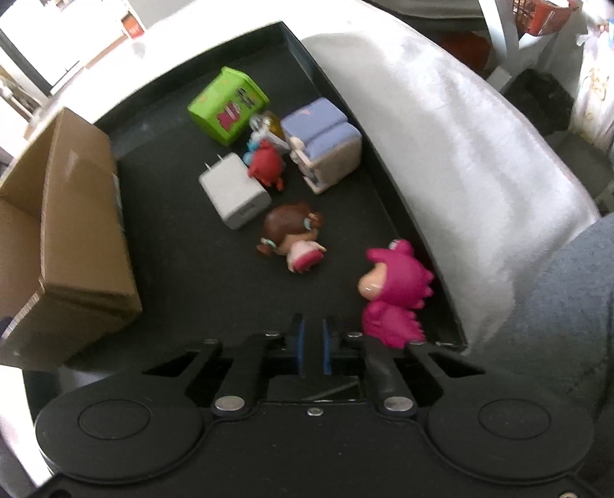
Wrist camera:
Tell me how far into the scene the white charger at (236, 191) sits, measured from the camera. Give it in inches. The z-distance from the camera to the white charger at (236, 191) is 7.3 inches.
What's the distance to the tray at (192, 287) from the camera position in inches? Measured from the camera, the tray at (192, 287) is 7.4 inches away.
does the camera sit more than 10 inches from pixel (533, 166)
Write 1 for yes and 0 for no. 0
Work out how far the green toy house at (226, 105) is from the camera's viewpoint. Give it in inches. Measured from the camera, the green toy house at (226, 105) is 7.4 inches away.
Estimate depth: the brown-haired doll at (291, 237). Give it in inches. The brown-haired doll at (291, 237) lies at roughly 6.6 inches from the camera.
What depth does the camera see the purple sofa toy at (325, 141) at in inches? From the viewpoint of this photo, the purple sofa toy at (325, 141) is 6.4 inches away.
